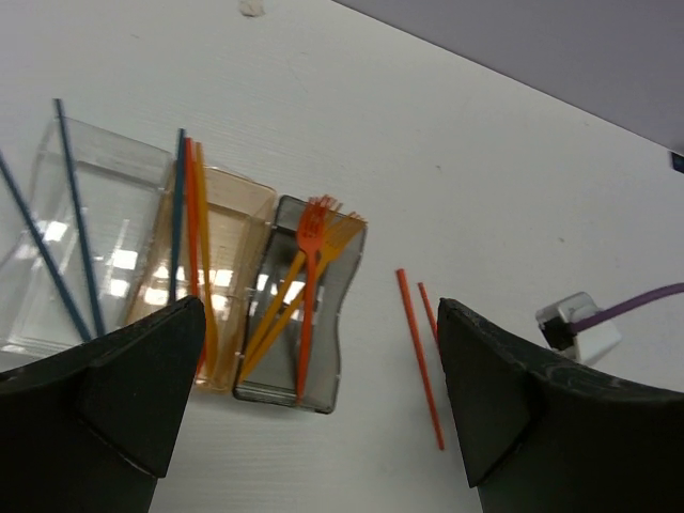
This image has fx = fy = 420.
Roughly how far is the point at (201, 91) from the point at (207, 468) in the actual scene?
Approximately 33.4 cm

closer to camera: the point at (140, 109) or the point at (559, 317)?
The point at (559, 317)

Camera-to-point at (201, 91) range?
Approximately 39.4 cm

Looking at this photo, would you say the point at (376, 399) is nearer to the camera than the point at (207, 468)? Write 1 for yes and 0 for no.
0

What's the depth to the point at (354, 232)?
Approximately 36.1 cm

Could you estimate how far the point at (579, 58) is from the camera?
Approximately 52.6 cm

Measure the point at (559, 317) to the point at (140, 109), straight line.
Approximately 38.4 cm

